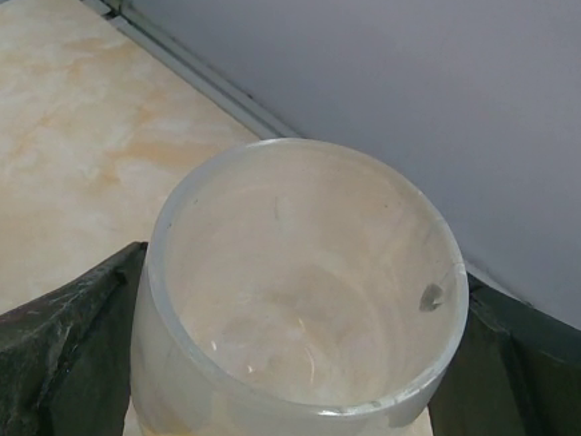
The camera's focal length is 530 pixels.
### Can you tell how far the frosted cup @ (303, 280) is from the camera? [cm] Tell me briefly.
15.5cm or so.

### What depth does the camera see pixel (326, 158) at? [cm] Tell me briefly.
Looks like 13.2cm.

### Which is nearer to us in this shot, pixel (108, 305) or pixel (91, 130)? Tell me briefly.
Pixel (108, 305), I think.

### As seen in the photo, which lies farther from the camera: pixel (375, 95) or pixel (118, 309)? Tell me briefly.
Pixel (375, 95) is the farther one.

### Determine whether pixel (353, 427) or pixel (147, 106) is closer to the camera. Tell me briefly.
I'd say pixel (353, 427).

